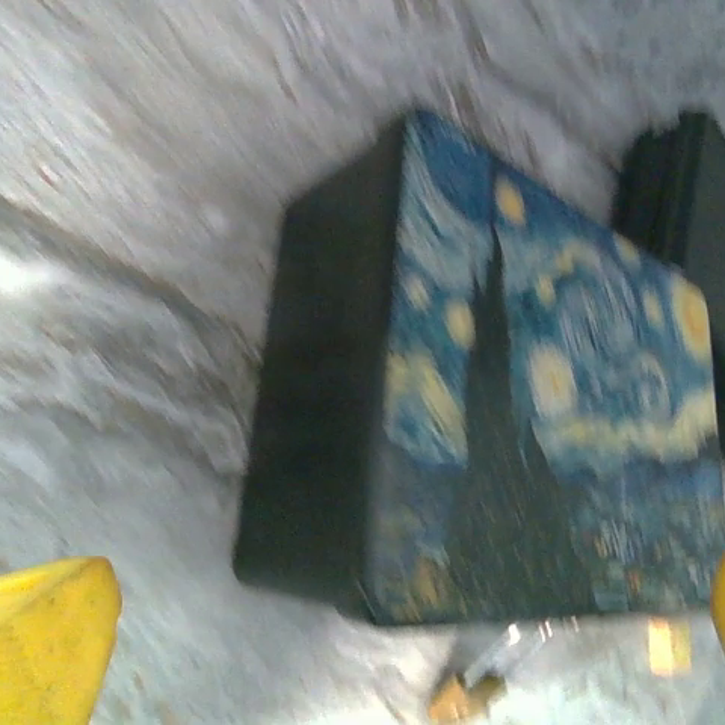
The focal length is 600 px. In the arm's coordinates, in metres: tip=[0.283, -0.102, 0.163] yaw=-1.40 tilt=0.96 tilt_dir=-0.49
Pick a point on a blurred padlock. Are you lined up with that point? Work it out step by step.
Blurred padlock: at (465, 691)
Where the gripper would land if lowered straight down: (123, 549)
Gap right in the image: about 0.144 m
Gap up in the image: about -0.063 m
Image right, in the arm's axes = (cos(yaw), sin(yaw)) = (cos(-1.40), sin(-1.40)) = (0.170, -0.985)
Image up, in the arm's axes = (-sin(yaw), cos(yaw)) = (0.985, 0.170)
Move = gap right * image right + gap up * image up = 0.144 * (0.170, -0.985) + (-0.063) * (0.985, 0.170) = (-0.038, -0.153) m
Target = tip + move = (0.283, -0.102) + (-0.038, -0.153) = (0.245, -0.255) m
Length of the move = sqrt((-0.038)^2 + (-0.153)^2) = 0.158 m
Lined up (within 0.02 m)? 0.158 >= 0.02, so no
